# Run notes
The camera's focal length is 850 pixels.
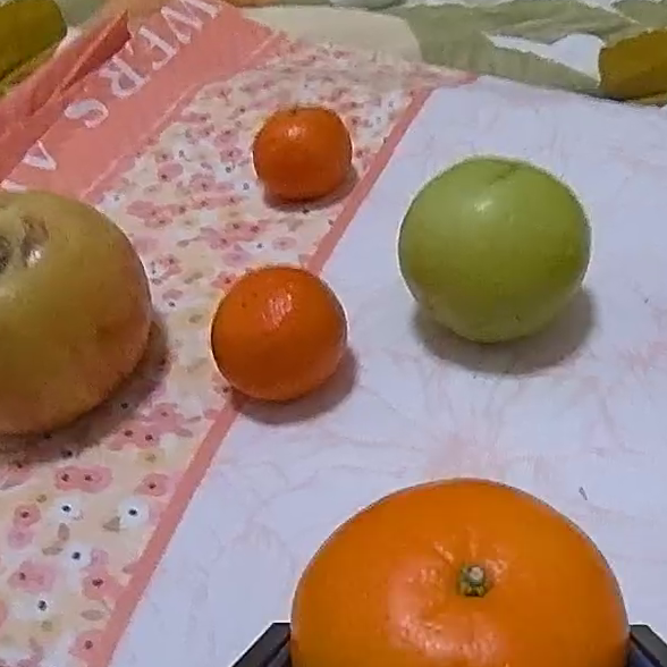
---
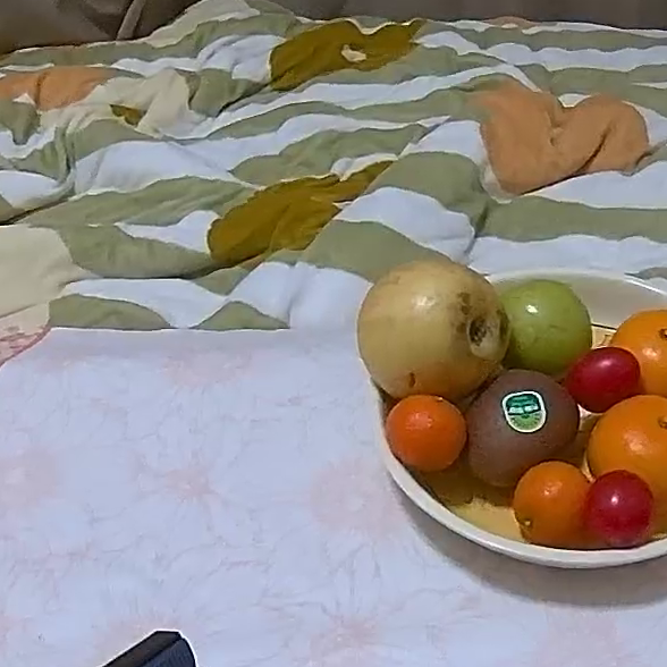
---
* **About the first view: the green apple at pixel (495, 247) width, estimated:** 5.1 cm
